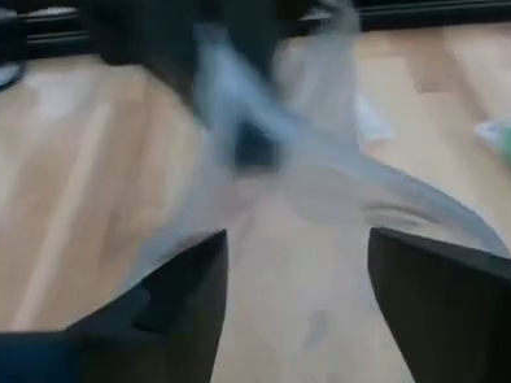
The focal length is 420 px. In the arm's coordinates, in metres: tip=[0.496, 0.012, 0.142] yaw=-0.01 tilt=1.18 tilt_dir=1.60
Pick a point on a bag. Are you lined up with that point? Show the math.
Bag: pixel (333, 177)
Going straight down, the gripper lands at: (297, 244)
Error right in the image ~ 0.035 m
Error up in the image ~ 0.166 m
Image right, in the arm's axes = (cos(yaw), sin(yaw)) = (cos(-0.01), sin(-0.01)) = (1.000, -0.010)
Image up, in the arm's axes = (-sin(yaw), cos(yaw)) = (0.010, 1.000)
Move = error right * image right + error up * image up = 0.035 * (1.000, -0.010) + 0.166 * (0.010, 1.000) = (0.037, 0.166) m
New position = tip + move = (0.496, 0.012) + (0.037, 0.166) = (0.533, 0.178) m
Length of the move = sqrt(0.037**2 + 0.166**2) = 0.170 m
Lined up (within 0.02 m)? 0.170 >= 0.02, so no
